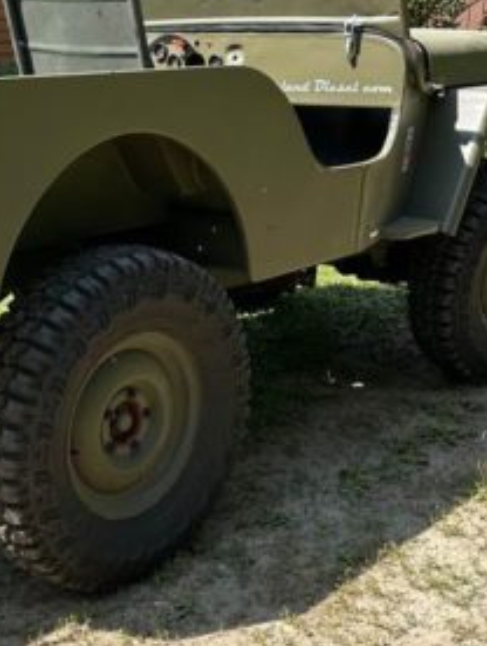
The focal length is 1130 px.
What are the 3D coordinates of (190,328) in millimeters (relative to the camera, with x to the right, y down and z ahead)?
(-140, 16, 2978)

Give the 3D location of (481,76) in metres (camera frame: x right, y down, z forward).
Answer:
(0.86, -0.89, 4.29)

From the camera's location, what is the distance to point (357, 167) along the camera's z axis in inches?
140

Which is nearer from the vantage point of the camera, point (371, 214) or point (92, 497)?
point (92, 497)

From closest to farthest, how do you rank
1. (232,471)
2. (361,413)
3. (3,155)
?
1. (3,155)
2. (232,471)
3. (361,413)

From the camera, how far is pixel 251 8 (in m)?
4.28

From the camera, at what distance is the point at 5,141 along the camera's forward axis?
2.42 meters

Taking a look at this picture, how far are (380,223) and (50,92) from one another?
1570mm

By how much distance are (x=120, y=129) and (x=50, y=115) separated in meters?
0.23

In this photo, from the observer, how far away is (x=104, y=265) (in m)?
2.78

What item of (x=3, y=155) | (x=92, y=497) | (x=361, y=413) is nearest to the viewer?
(x=3, y=155)

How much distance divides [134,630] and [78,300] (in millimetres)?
853

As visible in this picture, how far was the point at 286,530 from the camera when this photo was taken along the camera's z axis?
334cm

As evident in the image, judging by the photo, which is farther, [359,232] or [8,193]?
[359,232]

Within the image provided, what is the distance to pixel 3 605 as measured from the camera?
2905mm

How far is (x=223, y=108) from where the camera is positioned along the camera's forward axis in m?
2.97

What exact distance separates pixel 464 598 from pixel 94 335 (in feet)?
4.01

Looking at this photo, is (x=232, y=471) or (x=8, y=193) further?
(x=232, y=471)

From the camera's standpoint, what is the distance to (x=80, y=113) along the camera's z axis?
2598 mm

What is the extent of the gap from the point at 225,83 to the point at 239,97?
7 centimetres

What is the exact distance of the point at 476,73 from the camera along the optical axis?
4.26 m

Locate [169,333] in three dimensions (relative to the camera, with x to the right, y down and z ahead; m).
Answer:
(-0.19, 0.03, 2.94)

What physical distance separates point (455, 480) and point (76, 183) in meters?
1.55
